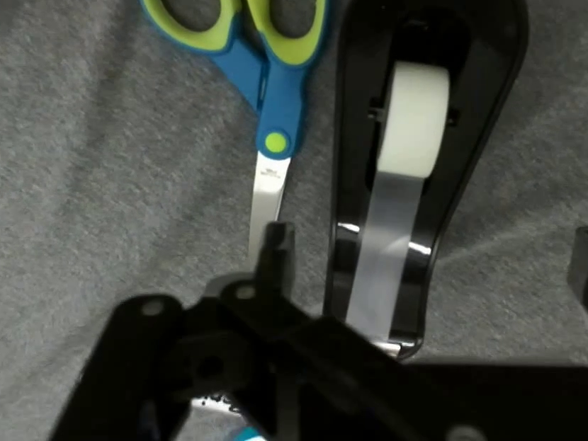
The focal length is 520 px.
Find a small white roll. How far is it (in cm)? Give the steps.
Position in the image: (421, 82)
Edges: (406, 175), (424, 64)
Apparent size = √((424 − 406)² + (175 − 64)²) = 112 px
Actual size ≈ 4.1 cm
Depth = focal length × actual size ÷ apparent size = 520 × 4.1 ÷ 112 = 19.0 cm
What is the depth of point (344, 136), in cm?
20.2
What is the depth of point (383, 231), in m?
0.212
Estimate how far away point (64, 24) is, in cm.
24.1
